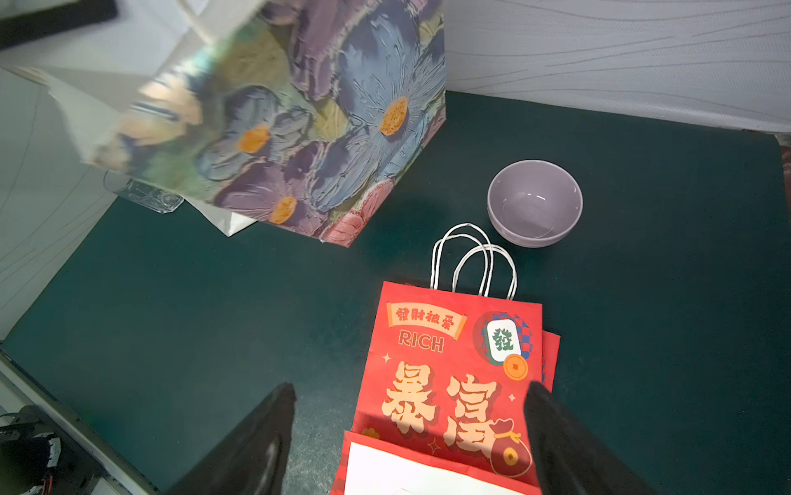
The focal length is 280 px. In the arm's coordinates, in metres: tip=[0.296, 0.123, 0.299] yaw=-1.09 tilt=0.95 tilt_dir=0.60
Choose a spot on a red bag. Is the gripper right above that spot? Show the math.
Red bag: at (450, 376)
Where the gripper would land: (445, 398)
Gap right in the picture ≈ 0.008 m
Gap up in the picture ≈ 0.023 m
Picture right, in the arm's axes = (cos(yaw), sin(yaw)) = (cos(-1.09), sin(-1.09)) = (0.462, -0.887)
Picture up, in the arm's axes = (-sin(yaw), cos(yaw)) = (0.887, 0.462)
Move = gap right × picture right + gap up × picture up = 0.008 × (0.462, -0.887) + 0.023 × (0.887, 0.462) = (0.024, 0.004) m
Target = tip + move = (0.296, 0.123) + (0.024, 0.004) = (0.320, 0.127) m
Length of the move = √(0.024² + 0.004²) = 0.024 m
Lined up (within 0.02 m)? 0.024 ≥ 0.02, so no
